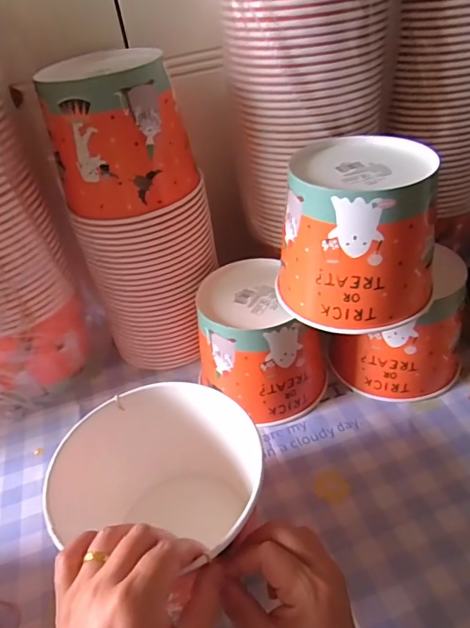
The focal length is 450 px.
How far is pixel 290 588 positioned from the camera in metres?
0.279

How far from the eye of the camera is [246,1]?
15.92 inches

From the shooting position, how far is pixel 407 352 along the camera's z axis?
49.1 centimetres

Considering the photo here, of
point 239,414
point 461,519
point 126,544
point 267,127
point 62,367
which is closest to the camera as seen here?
point 126,544

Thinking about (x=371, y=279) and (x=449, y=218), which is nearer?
(x=371, y=279)

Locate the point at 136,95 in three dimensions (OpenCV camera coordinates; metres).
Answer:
(-0.093, -0.207, 0.425)

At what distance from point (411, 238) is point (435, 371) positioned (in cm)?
19.9

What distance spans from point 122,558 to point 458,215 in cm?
55.3

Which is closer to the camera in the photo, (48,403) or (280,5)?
(280,5)

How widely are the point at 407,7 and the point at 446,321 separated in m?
0.327

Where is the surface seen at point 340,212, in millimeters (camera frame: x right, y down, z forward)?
(87, -83, 370)

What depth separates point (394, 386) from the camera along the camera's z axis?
52.0cm

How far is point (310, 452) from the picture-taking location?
49.2 cm

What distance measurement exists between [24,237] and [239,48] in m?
0.282

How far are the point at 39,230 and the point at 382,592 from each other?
470 millimetres

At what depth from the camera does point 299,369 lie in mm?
497

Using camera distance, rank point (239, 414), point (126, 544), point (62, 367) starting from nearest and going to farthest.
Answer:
1. point (126, 544)
2. point (239, 414)
3. point (62, 367)

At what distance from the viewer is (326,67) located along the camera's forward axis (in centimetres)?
43.7

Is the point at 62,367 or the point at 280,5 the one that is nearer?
the point at 280,5

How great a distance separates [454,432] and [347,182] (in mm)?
298

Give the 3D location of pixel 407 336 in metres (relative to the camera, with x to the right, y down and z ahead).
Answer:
(0.185, 0.024, 0.481)

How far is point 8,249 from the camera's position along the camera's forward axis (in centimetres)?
45.0

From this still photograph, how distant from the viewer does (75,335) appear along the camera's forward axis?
22.88 inches
